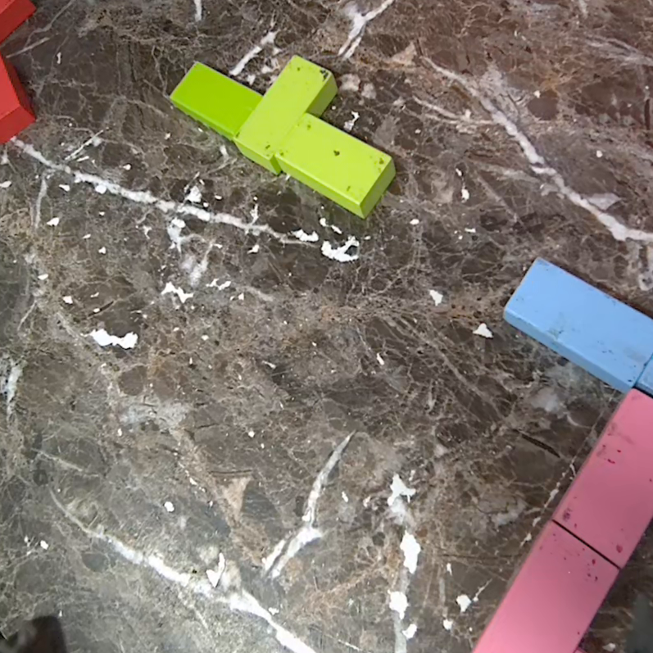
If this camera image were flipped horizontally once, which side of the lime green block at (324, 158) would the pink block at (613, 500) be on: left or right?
left

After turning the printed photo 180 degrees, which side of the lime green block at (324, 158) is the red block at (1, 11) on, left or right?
right

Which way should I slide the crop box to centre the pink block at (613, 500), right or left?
right

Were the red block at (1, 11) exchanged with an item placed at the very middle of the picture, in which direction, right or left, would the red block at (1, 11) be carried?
right

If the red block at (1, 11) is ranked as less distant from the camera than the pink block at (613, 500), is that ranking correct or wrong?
wrong

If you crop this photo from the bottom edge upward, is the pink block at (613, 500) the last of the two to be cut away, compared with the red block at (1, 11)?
no

